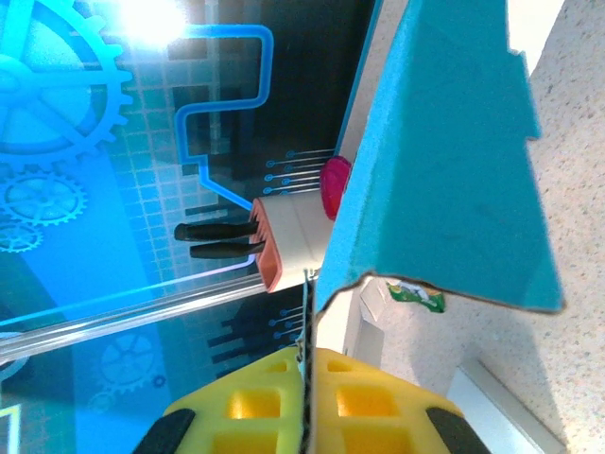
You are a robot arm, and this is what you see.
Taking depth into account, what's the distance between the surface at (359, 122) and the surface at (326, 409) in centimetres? 61.4 centimetres
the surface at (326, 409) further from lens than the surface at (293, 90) no
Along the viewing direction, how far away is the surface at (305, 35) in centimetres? 55.0 centimetres
